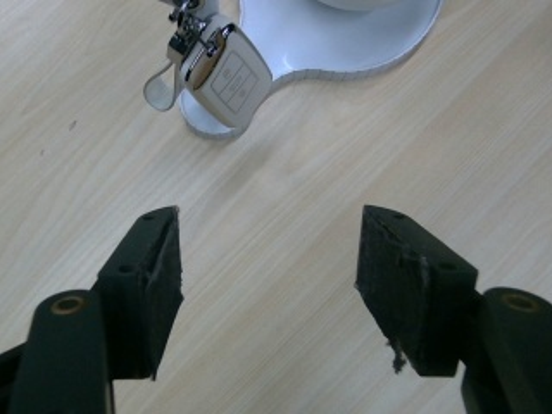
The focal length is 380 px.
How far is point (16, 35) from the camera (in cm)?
31.5
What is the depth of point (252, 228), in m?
0.293
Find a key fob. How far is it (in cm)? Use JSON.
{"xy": [226, 75], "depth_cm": 20.0}
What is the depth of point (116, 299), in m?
0.071
